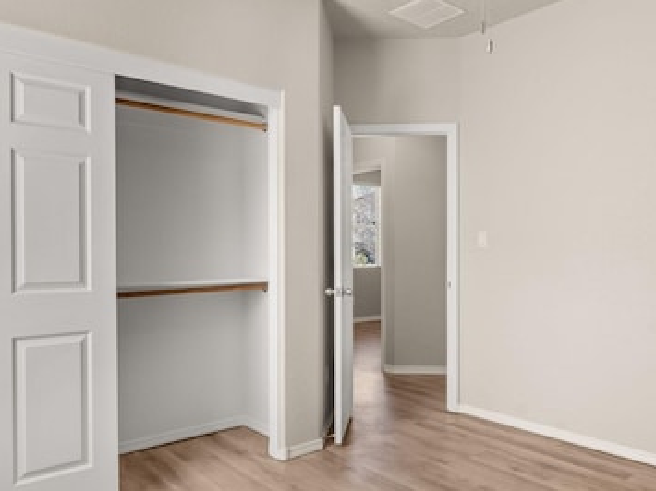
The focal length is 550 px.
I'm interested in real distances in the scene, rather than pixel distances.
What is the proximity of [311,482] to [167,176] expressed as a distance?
1.95m

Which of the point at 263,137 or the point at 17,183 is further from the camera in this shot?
the point at 263,137

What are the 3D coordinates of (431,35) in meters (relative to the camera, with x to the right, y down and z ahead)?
(0.76, -1.53, 3.99)

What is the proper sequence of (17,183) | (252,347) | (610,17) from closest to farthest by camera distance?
(17,183) < (610,17) < (252,347)

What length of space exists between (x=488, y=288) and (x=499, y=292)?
3.7 inches

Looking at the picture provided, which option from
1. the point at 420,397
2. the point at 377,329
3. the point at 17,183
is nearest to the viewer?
the point at 17,183

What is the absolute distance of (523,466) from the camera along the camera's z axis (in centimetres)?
299

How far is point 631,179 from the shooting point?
10.1 ft

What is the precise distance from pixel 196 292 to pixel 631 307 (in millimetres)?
2504

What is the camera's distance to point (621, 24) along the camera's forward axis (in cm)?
310

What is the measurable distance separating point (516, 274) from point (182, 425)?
7.77 feet

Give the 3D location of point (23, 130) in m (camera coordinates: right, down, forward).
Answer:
(-1.23, -0.47, 2.34)

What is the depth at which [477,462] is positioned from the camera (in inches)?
120

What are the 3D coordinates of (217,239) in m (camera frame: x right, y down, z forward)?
(-0.71, -0.04, 3.64)

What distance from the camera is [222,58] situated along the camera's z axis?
2.90 meters

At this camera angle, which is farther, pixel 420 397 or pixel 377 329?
pixel 377 329

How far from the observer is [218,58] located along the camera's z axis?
9.49 feet

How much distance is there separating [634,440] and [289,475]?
195cm

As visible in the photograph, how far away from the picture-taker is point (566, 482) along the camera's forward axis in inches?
109

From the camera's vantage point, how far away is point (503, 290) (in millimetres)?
3752

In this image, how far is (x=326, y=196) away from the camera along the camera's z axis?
3561mm

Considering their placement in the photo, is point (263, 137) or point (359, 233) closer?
point (263, 137)

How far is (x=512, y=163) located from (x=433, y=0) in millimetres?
1173
